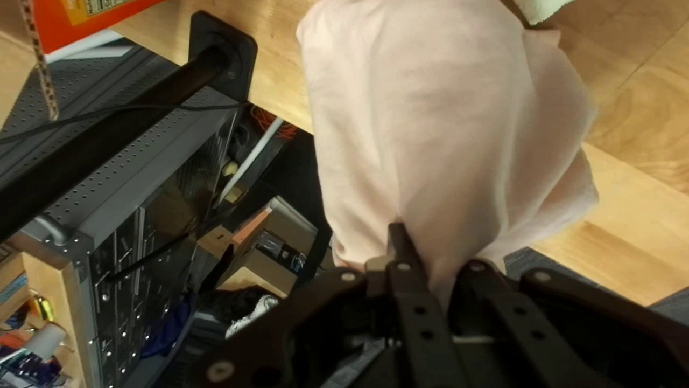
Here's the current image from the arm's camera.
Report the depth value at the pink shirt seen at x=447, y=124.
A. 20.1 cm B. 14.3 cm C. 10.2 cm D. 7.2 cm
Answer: B. 14.3 cm
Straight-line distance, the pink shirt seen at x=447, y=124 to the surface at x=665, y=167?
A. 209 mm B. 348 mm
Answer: B. 348 mm
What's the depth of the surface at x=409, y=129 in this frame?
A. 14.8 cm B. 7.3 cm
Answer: A. 14.8 cm
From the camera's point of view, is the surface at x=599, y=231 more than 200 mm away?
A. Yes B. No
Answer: A. Yes
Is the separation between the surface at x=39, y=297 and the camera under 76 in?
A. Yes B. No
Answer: A. Yes
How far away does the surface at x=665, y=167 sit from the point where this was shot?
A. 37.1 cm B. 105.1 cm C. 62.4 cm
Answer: A. 37.1 cm
